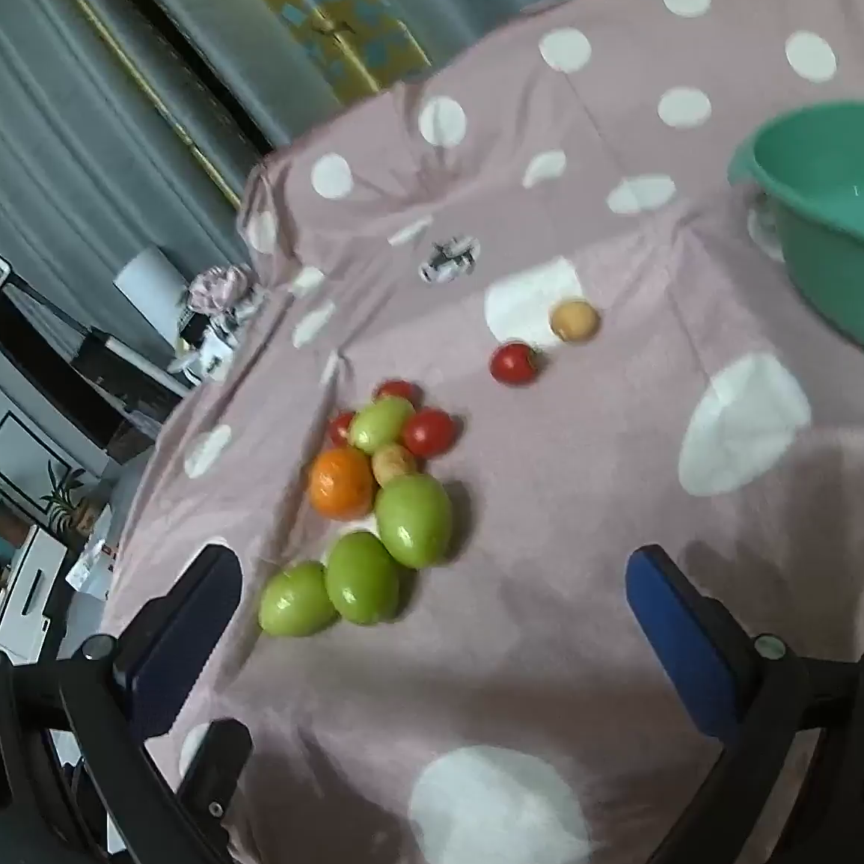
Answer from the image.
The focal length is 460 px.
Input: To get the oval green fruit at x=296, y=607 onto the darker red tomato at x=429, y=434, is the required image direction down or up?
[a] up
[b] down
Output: a
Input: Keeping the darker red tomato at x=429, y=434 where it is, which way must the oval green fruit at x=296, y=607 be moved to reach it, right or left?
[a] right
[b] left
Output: a
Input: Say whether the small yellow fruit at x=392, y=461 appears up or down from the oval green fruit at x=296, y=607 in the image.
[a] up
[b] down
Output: a
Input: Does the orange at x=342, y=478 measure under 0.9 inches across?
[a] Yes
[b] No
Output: b
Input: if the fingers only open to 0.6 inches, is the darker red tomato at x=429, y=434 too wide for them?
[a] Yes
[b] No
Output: a
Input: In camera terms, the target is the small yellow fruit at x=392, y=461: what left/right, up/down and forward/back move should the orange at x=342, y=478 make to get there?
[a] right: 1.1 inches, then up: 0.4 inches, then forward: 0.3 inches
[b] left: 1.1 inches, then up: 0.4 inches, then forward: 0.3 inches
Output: a
